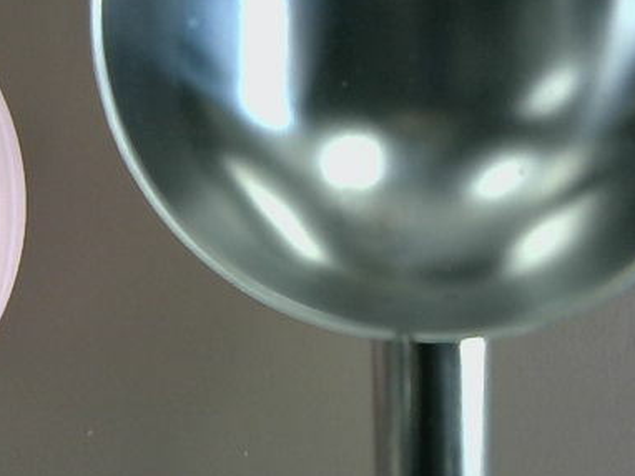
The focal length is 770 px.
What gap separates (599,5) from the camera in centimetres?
13.2

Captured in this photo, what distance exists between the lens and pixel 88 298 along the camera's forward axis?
1.030 ft

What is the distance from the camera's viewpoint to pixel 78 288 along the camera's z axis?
1.029 ft

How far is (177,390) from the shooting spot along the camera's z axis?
317mm

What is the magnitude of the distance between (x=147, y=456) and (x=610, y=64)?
0.253m

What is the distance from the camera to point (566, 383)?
0.315 meters

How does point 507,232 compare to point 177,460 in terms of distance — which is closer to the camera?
point 507,232

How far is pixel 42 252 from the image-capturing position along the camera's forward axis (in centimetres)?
31.2

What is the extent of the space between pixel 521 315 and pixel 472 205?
0.020 metres

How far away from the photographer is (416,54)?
0.131 m

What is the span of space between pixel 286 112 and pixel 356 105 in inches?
0.47

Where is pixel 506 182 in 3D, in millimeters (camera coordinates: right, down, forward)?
(32, -10, 130)

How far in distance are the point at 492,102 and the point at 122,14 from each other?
0.064 meters

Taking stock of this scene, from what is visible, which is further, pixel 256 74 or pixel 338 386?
pixel 338 386

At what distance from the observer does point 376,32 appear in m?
0.131

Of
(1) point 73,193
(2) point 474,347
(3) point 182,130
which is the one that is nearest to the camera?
(2) point 474,347

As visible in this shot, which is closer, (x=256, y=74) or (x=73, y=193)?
(x=256, y=74)

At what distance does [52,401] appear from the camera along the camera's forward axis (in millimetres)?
318

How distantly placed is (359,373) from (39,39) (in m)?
0.184

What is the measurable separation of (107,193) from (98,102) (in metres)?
0.036

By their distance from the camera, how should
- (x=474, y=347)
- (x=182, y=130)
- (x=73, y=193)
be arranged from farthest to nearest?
(x=73, y=193) > (x=182, y=130) > (x=474, y=347)

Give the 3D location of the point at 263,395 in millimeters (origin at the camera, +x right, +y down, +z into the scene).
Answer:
(-22, 64, 317)

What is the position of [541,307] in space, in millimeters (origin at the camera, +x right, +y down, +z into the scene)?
(36, 11, 123)
